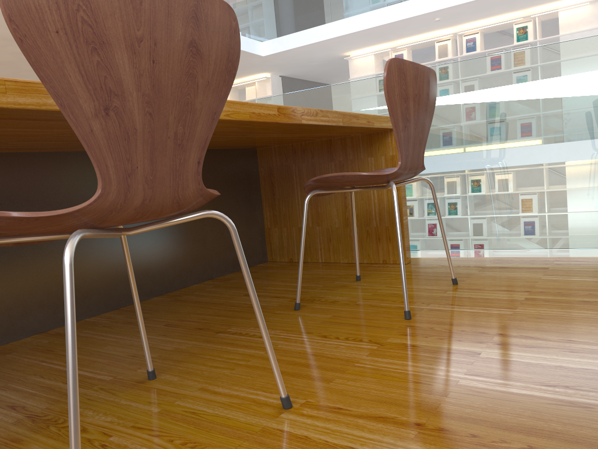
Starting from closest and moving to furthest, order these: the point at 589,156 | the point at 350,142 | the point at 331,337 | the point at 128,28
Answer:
1. the point at 128,28
2. the point at 331,337
3. the point at 589,156
4. the point at 350,142

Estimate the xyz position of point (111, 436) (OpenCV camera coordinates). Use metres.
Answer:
(-0.32, 0.36, 0.88)

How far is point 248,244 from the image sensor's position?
2.43 meters

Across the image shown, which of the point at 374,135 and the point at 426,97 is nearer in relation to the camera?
the point at 426,97

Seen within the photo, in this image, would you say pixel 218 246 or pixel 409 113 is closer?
pixel 409 113

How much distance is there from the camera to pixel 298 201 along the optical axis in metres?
2.41

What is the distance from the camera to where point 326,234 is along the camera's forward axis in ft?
7.70

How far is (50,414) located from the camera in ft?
3.25

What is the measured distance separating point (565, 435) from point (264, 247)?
6.17ft

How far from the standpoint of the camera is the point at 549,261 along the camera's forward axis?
1936mm

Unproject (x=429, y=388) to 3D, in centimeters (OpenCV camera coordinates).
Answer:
(24, 30, 95)

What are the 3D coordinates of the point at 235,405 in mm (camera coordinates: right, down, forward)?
(-118, 333, 953)

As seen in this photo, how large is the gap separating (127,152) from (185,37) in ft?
0.63

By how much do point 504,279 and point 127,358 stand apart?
1.21 m

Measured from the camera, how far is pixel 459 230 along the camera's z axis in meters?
2.15

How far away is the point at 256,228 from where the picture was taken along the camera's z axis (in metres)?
2.49

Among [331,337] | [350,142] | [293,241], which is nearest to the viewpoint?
[331,337]

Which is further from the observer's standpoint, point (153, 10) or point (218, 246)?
point (218, 246)

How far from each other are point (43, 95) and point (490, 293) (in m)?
1.30

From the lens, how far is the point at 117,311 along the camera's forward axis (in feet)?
5.90

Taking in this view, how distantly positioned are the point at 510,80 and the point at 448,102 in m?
0.24

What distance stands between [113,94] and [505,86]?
1731mm

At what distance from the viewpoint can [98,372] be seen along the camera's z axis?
1201 millimetres
